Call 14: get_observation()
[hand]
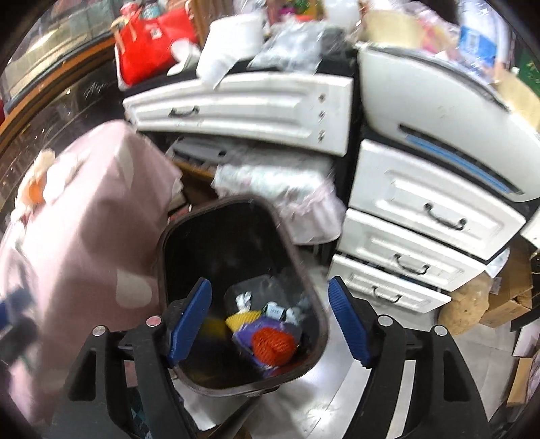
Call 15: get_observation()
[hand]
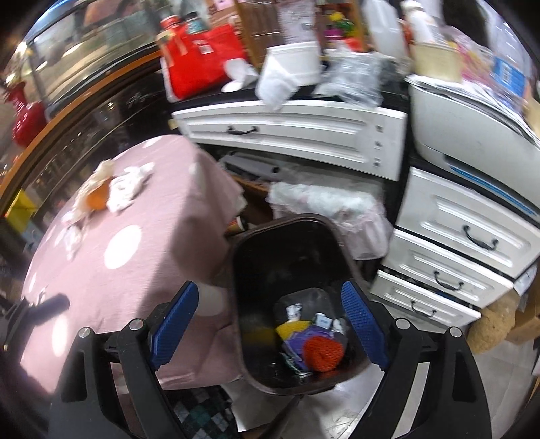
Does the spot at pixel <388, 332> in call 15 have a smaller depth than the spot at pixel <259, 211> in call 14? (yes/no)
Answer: yes
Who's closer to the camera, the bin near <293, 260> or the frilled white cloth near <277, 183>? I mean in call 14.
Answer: bin
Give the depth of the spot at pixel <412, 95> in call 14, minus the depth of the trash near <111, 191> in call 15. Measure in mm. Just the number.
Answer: -82
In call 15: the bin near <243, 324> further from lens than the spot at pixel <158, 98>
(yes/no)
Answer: no
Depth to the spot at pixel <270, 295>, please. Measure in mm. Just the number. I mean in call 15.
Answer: 555
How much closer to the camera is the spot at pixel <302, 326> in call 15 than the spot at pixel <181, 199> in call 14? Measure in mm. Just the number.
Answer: 532
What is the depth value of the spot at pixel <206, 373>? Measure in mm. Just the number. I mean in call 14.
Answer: 245
